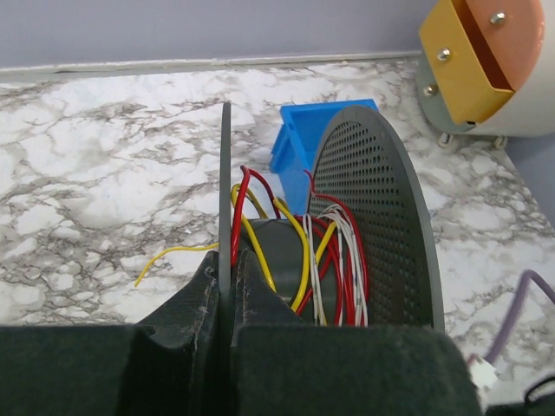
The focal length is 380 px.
estimated depth of the surface at <147, 24>	23.4 in.
the surface at <4, 126> camera distance	20.8 in.
deeper object, the surface at <140, 146> vs the surface at <257, 70>	The surface at <257, 70>.
the surface at <12, 43> distance to camera	21.5 in.
the surface at <519, 35> camera range	22.0 in.
the surface at <177, 173> depth estimate	22.3 in.
